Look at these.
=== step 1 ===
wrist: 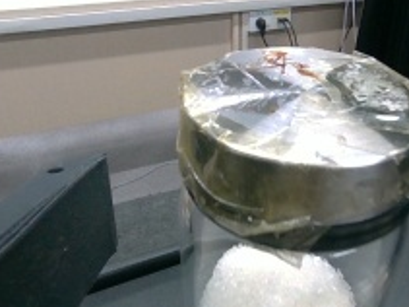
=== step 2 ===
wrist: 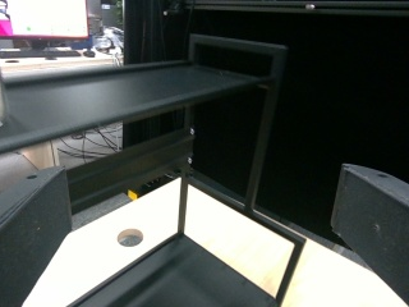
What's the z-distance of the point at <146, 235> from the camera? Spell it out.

fifty-one centimetres

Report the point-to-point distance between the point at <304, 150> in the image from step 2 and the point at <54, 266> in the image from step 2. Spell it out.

seventy-eight centimetres

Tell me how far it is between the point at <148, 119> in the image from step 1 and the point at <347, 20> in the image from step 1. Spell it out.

one hundred thirteen centimetres

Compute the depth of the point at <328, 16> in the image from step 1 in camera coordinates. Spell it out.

one hundred sixty-three centimetres

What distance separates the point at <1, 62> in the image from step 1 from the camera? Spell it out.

one hundred forty-five centimetres

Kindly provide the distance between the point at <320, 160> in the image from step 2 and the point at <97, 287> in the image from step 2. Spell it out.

seventy-four centimetres

